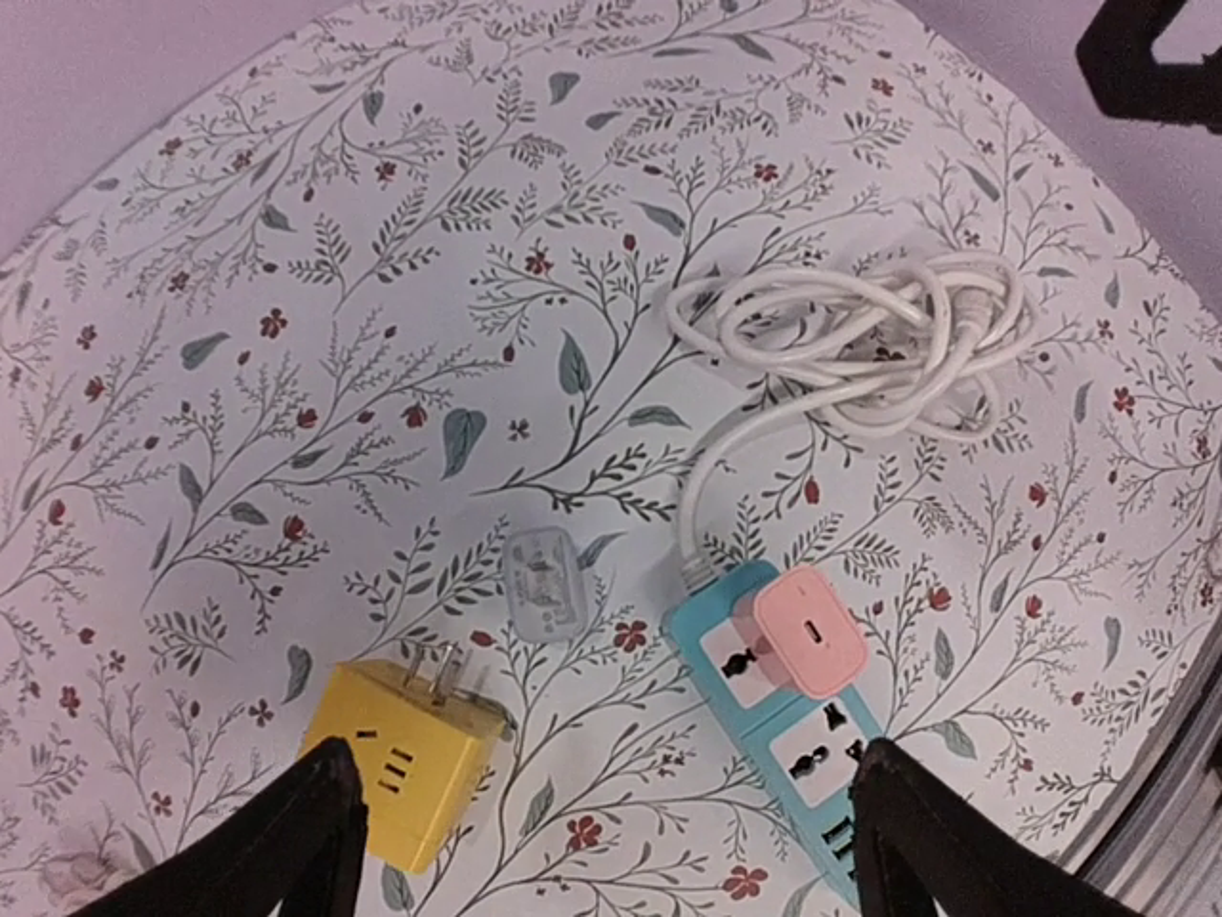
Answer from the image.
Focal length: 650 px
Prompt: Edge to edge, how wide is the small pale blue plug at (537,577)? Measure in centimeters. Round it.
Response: 3

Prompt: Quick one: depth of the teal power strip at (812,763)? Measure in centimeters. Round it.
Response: 22

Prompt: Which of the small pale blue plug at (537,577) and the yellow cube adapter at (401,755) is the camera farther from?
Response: small pale blue plug

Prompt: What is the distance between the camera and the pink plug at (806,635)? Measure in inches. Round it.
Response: 8

